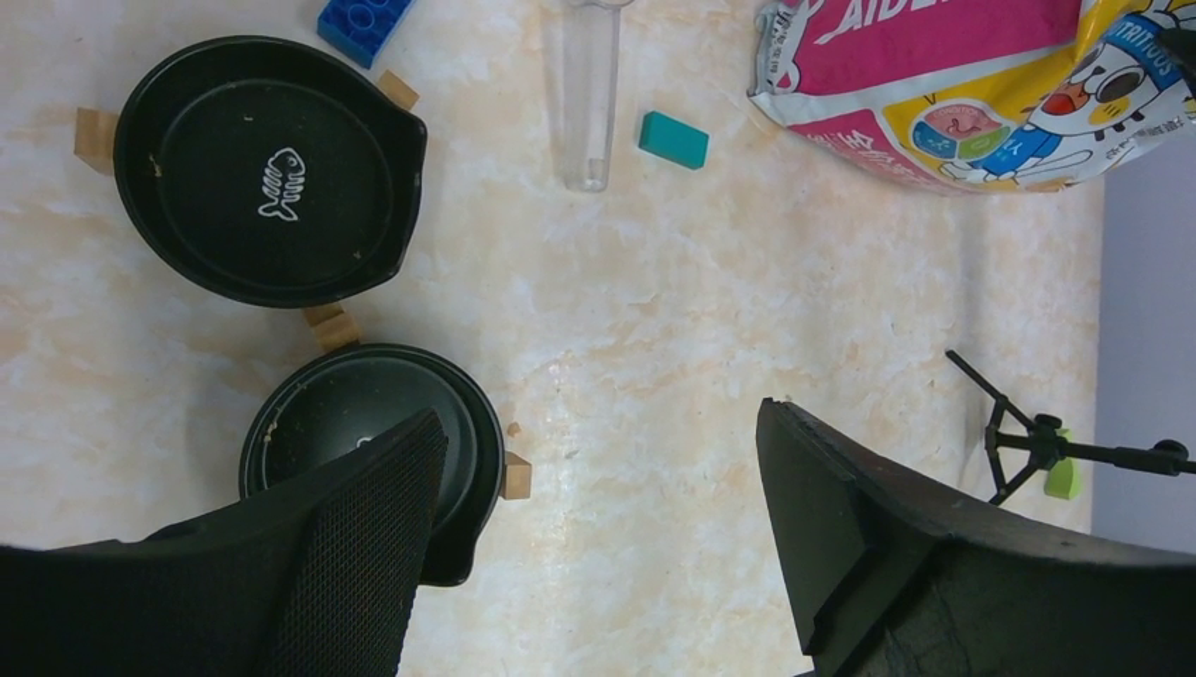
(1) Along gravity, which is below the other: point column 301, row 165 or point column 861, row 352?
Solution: Point column 861, row 352
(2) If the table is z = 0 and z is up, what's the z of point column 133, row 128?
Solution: 0.053 meters
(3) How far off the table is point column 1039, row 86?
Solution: 0.181 meters
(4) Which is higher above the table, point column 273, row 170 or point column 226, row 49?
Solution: Point column 226, row 49
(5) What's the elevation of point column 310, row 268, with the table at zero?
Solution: 0.025 meters
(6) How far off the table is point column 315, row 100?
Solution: 0.028 meters
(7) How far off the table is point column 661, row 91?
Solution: 0.000 meters
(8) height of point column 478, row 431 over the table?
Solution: 0.034 meters
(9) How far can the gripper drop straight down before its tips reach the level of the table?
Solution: 0.247 meters
